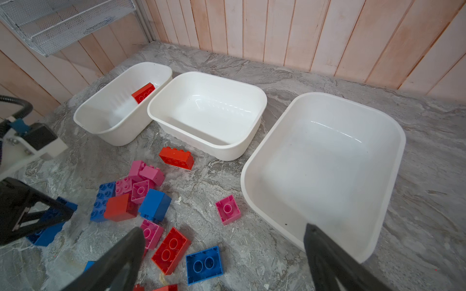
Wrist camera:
Operator: If I drag the pink square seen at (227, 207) straight away from the pink brick seen at (141, 187), which way does it move in the image, right or left?
Robot: right
Operator: Splitting the image down the middle and listing items per half, on which half's list, right or left, does the pink brick seen at (141, 187) appear?
Robot: left
